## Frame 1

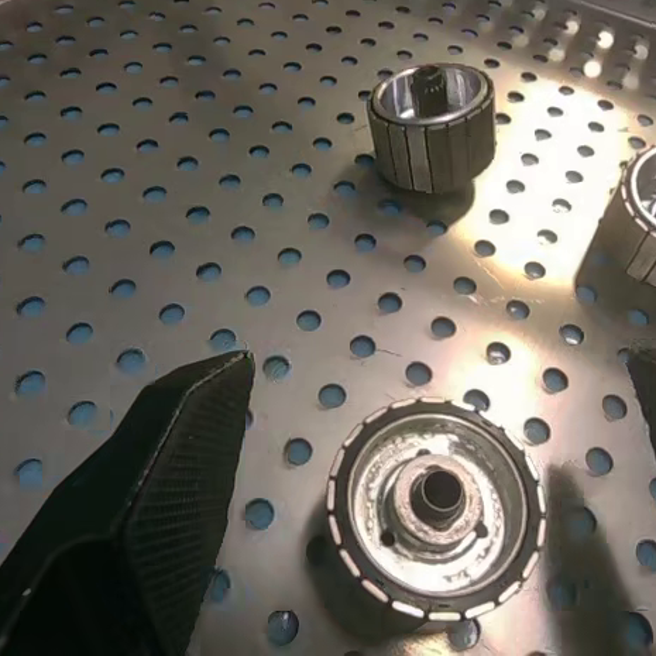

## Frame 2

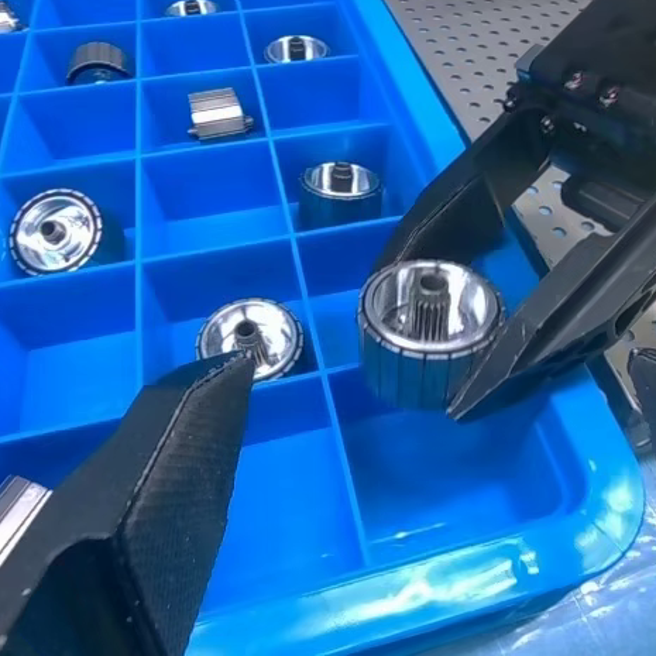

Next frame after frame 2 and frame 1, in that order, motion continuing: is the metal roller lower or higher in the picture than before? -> Higher.
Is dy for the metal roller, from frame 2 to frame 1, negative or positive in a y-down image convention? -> Negative.
